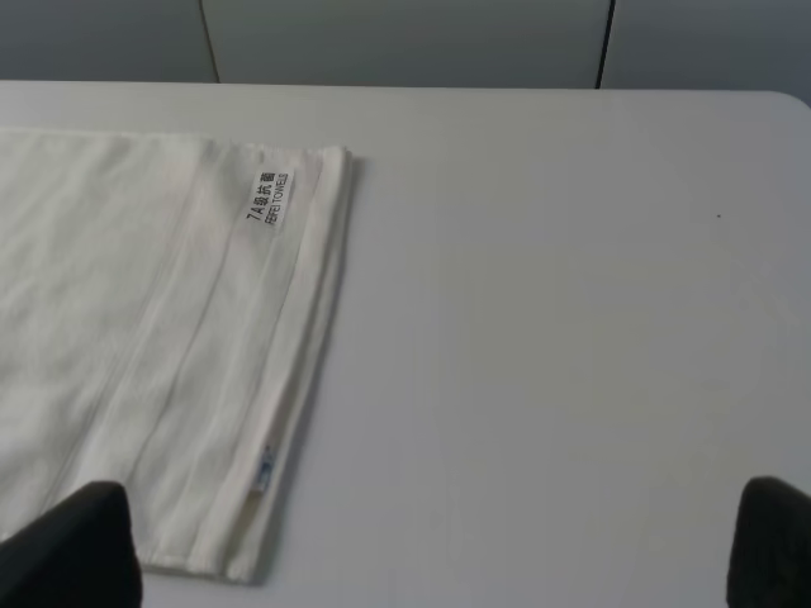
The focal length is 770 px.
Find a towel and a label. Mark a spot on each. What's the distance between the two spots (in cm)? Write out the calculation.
Towel: pixel (170, 260), depth ≈ 51.4 cm
Label: pixel (271, 189), depth ≈ 56.1 cm
Gap across the image ≈ 8.0 cm
Depth gap = 56.1 − 51.4 = 4.7 cm
Total distance = √(gap across the image² + depth gap²) = √(8.0² + 4.7²) = 9.3 cm
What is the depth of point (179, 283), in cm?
49.9
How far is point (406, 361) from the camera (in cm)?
46.0
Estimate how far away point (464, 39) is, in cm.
74.1
